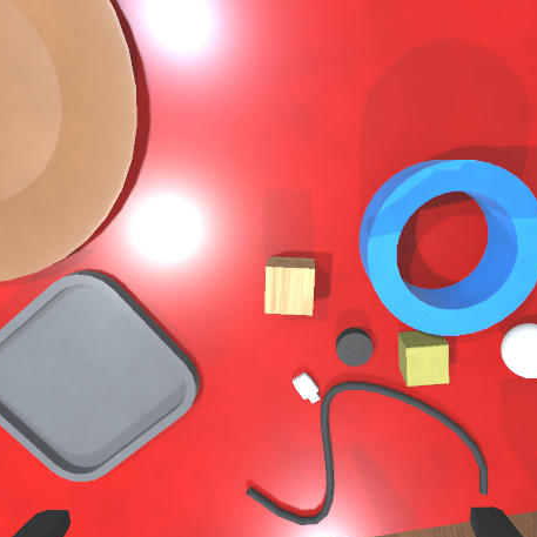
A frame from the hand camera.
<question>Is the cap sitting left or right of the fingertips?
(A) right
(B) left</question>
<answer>A</answer>
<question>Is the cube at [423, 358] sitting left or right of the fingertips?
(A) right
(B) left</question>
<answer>A</answer>
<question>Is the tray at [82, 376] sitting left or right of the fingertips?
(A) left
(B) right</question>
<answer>A</answer>
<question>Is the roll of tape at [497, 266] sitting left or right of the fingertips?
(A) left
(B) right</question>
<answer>B</answer>
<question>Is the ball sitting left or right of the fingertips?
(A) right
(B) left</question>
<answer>A</answer>
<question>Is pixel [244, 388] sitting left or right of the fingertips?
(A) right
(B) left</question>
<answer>B</answer>
